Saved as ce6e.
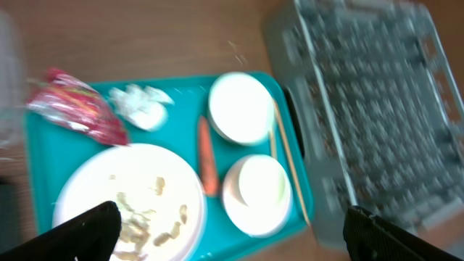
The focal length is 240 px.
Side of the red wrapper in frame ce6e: left.
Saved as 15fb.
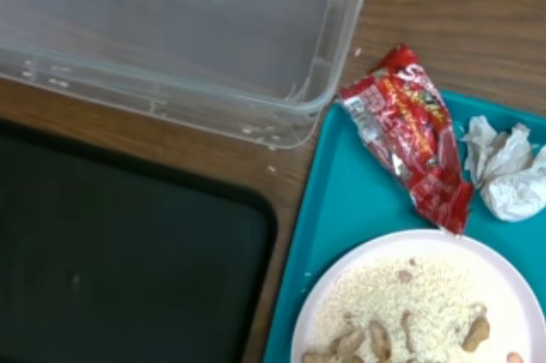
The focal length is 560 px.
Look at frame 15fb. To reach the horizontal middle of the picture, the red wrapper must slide left.
